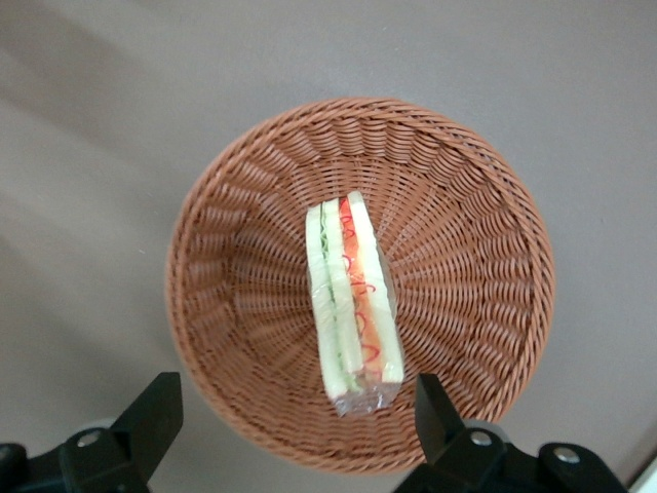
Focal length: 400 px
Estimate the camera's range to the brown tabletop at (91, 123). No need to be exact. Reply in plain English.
Close to 347 mm.
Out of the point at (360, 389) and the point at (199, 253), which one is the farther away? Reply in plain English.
The point at (199, 253) is further.
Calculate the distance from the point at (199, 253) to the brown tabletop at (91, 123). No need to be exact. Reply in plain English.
Just about 157 mm.
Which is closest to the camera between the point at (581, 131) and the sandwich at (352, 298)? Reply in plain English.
Going with the sandwich at (352, 298).
